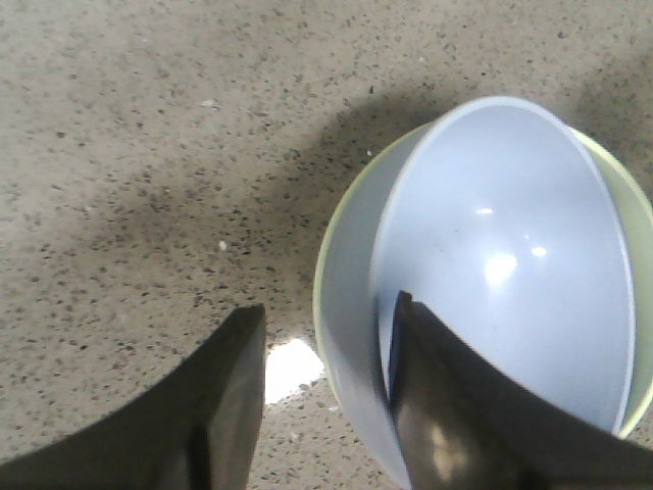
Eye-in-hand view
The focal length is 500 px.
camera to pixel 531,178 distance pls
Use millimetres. 172 millimetres.
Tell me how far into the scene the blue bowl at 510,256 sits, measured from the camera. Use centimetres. 18.0 centimetres.
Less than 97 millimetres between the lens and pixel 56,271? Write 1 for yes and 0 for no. 0
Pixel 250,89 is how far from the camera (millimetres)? 216 millimetres.
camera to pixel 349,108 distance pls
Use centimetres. 22.3 centimetres.
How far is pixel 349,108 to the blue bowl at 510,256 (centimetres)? 9.4 centimetres.
